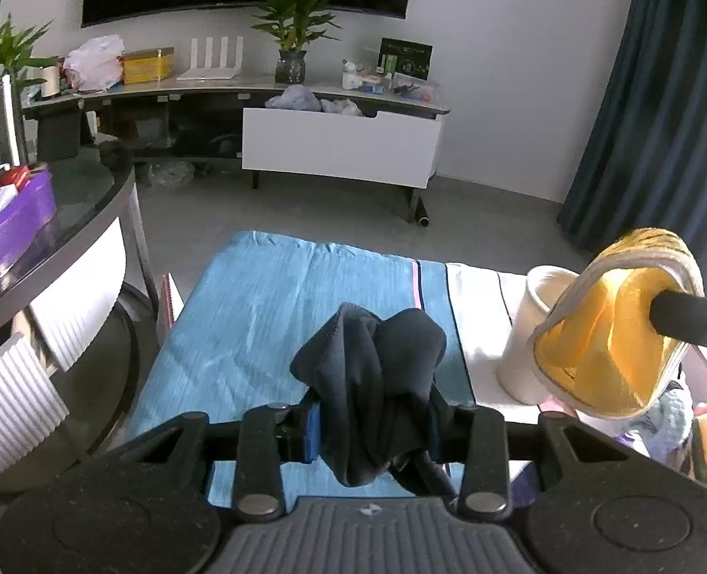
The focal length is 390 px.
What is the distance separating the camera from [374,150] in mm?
981

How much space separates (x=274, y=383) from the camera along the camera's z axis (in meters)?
0.269

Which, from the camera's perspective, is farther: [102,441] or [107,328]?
[107,328]

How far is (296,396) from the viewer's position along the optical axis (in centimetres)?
26.2

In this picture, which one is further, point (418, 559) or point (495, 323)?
point (495, 323)

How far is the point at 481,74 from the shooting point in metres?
1.164

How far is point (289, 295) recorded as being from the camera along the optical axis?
0.349 metres

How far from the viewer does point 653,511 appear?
4.3cm

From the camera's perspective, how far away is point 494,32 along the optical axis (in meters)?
1.058

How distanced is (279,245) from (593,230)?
1200 millimetres

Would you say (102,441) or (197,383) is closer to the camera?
(197,383)

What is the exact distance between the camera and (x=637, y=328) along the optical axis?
11.1cm

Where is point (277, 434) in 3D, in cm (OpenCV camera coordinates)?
(-2.0, 3.7, 9.1)

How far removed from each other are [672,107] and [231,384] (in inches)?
49.73

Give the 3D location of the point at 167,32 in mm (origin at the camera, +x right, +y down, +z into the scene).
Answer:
(-678, -918, 1040)

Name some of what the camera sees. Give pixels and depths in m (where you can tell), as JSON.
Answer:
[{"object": "blue towel", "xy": [282, 311], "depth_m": 0.333}, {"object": "cream cup", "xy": [525, 357]}, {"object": "yellow sock", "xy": [607, 342], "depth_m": 0.119}, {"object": "bunched dark cloth", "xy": [375, 362], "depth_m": 0.116}]

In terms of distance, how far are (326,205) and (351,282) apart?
2.974 feet

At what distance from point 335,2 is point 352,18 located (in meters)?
0.091
